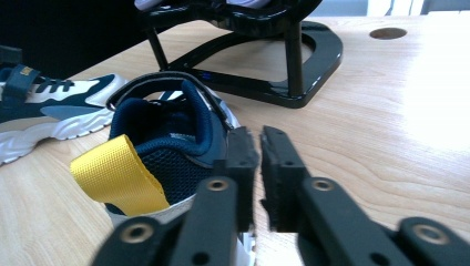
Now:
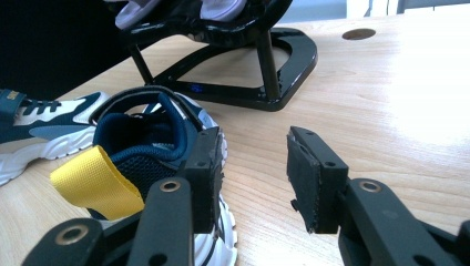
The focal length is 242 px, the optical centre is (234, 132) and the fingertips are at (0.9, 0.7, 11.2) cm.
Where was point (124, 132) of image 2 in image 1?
[142, 119]
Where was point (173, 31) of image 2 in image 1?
[196, 16]
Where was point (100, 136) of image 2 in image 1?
[118, 122]
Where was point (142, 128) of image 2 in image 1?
[159, 115]
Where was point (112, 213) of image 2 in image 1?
[132, 209]
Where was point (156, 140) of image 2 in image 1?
[174, 130]
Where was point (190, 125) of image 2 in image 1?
[215, 117]
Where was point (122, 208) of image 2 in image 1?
[143, 205]
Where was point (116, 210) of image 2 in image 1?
[137, 206]
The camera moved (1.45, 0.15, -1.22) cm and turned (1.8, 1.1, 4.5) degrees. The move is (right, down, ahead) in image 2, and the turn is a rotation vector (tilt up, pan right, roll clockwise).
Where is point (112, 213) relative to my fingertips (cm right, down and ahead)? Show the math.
Match in image 1: (132, 209)
Lens distortion: small
Corrected for the turn = (132, 209) rotated by (-1.8, -1.1, -4.5) degrees = (132, 226)
Disparity in x = 132 - 112 = 20 px
Pixels from centre = 132 - 234 = -102 px
Depth = (focal length * move right - pixels from centre * move ahead) / disparity = (242 * 1.45 - (-102) * (-1.22)) / 20 = (350.9 - 124.44) / 20 = 226.46 / 20 = 11.3 cm
Right of the camera = (x - centre x) * depth / focal length = (112 - 234) * 11.3 / 242 = -5.7 cm
Down from the camera = (y - centre y) * depth / focal length = (213 - 132) * 11.3 / 242 = 3.8 cm
From the fingertips = (right, down, depth) - fingertips = (-5.7, 3.8, 11.3) - (0.9, 0.7, 11.2) = (-6.6, 3.1, 0.1) cm
Between the fingers? no
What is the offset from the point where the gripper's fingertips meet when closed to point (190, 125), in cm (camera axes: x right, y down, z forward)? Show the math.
Match in image 1: (215, 117)
Lens distortion: small
Corrected for the turn = (215, 117) rotated by (-1.8, -1.1, -4.5) degrees = (210, 126)
Disparity in x = 210 - 190 = 20 px
Pixels from centre = 210 - 234 = -24 px
Depth = (focal length * move right - pixels from centre * move ahead) / disparity = (242 * 1.45 - (-24) * (-1.22)) / 20 = (350.9 - 29.28) / 20 = 321.62 / 20 = 16.1 cm
Right of the camera = (x - centre x) * depth / focal length = (190 - 234) * 16.1 / 242 = -2.9 cm
Down from the camera = (y - centre y) * depth / focal length = (125 - 132) * 16.1 / 242 = -0.5 cm
From the fingertips = (right, down, depth) - fingertips = (-2.9, -0.5, 16.1) - (0.9, 0.7, 11.2) = (-3.8, -1.2, 4.9) cm
Between the fingers? no
